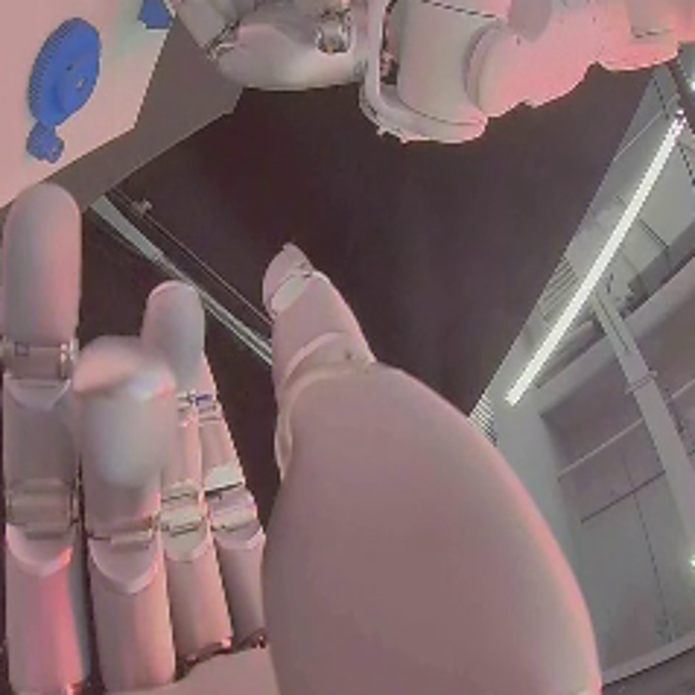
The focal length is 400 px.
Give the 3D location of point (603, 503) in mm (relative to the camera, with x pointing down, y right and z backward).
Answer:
(818, 1827, -2387)

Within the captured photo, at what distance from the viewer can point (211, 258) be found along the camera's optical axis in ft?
3.328

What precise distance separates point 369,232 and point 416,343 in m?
0.344

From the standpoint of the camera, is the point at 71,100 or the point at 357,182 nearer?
the point at 71,100

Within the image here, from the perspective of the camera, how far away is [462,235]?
3.933ft

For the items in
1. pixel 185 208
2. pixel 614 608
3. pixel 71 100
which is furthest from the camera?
pixel 614 608

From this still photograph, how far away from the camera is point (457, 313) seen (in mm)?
1292

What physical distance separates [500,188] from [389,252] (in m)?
0.393

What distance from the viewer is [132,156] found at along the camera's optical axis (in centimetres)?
39.3

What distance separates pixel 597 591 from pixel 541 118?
231.4 cm

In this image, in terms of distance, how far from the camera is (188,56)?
38.1cm

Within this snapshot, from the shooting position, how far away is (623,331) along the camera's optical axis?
233.2cm

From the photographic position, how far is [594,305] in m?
2.614

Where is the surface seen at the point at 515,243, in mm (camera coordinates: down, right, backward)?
(-280, 552, -1239)

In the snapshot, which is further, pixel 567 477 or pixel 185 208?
pixel 567 477

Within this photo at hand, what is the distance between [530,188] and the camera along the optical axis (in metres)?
1.186

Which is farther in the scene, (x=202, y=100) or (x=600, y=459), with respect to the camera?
(x=600, y=459)

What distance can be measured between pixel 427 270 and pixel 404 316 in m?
0.139

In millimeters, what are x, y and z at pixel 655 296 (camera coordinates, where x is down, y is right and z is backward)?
(-381, 2376, -2565)

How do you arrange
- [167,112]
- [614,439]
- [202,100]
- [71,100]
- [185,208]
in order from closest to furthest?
[71,100] < [167,112] < [202,100] < [185,208] < [614,439]

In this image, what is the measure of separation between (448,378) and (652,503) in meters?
1.920

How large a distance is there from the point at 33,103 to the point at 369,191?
980mm

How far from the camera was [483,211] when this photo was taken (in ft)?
3.884
